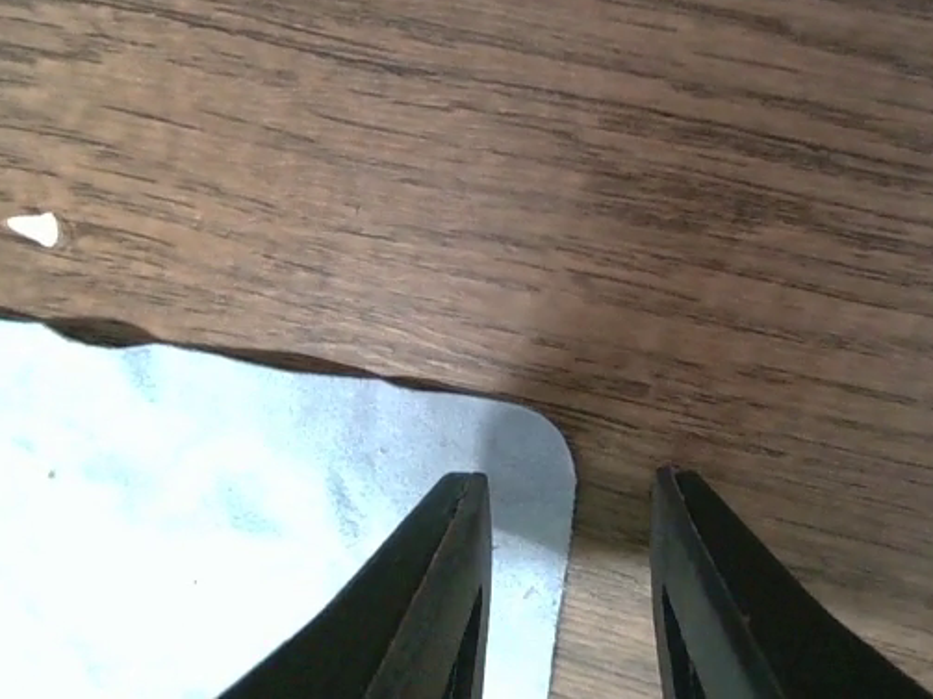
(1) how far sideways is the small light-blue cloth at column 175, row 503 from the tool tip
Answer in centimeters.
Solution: left by 6.0
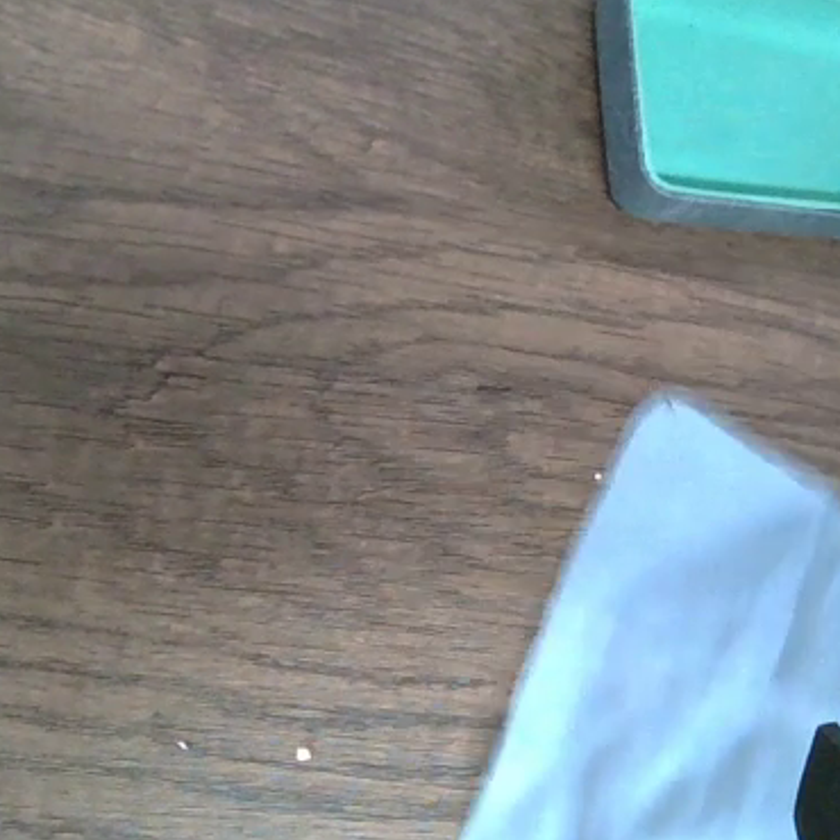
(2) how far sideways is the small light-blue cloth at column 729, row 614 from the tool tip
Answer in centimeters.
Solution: right by 8.3
